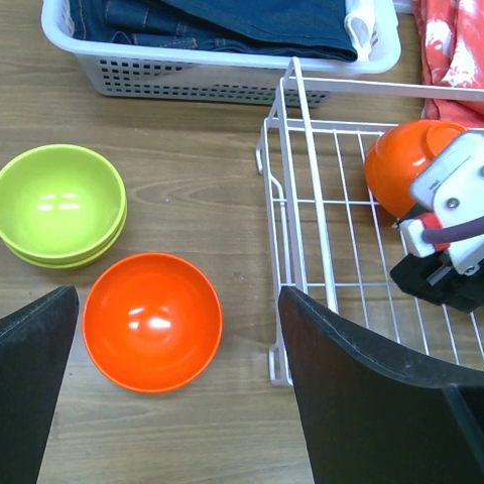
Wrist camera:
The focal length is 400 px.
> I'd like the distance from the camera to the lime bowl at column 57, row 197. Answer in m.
Approx. 0.365 meters.
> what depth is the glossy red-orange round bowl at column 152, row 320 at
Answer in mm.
Approx. 347 millimeters.
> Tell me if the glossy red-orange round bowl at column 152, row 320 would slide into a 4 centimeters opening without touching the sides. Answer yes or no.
No.
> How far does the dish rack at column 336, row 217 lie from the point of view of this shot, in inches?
Approx. 17.1 inches.
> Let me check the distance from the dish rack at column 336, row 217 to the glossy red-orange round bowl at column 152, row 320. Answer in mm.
Approx. 233 millimeters.
